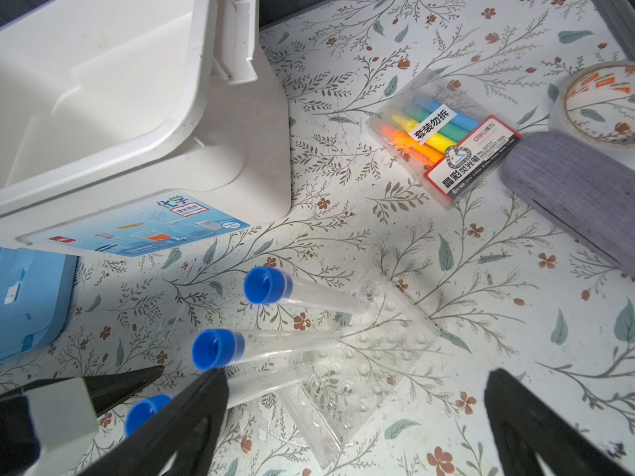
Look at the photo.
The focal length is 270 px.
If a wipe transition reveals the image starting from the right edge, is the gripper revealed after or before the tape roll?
after

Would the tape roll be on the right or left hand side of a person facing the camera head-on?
left

